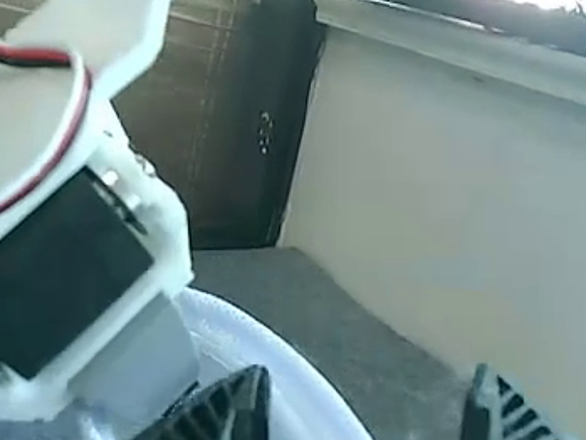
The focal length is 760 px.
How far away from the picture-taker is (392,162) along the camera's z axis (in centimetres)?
67.2

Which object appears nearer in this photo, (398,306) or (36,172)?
(36,172)

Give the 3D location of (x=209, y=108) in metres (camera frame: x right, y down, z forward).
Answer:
(-0.079, -0.105, 0.722)

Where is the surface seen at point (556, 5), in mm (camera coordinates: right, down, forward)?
(172, -139, 492)

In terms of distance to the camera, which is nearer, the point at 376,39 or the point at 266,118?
the point at 376,39

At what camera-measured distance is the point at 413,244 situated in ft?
2.15

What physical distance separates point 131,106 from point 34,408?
567 millimetres

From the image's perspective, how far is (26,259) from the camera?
0.13m

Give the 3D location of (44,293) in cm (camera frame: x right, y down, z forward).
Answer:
(-4.2, 1.3, 13.1)

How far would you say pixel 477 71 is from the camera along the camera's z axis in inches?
22.06

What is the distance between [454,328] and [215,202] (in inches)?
10.93

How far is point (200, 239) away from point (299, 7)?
247mm

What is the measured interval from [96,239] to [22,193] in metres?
0.01

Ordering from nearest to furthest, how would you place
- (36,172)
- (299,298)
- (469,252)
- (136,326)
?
(36,172) → (136,326) → (469,252) → (299,298)

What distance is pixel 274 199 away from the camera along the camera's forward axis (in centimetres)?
79.5

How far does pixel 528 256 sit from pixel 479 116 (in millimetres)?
116

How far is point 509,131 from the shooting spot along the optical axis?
1.855 ft

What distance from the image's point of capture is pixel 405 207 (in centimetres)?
66.0

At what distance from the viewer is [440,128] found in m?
0.62

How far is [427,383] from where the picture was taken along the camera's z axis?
589 millimetres

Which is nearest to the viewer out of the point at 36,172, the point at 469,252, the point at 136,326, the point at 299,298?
the point at 36,172

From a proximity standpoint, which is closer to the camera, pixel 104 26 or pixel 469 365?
pixel 104 26
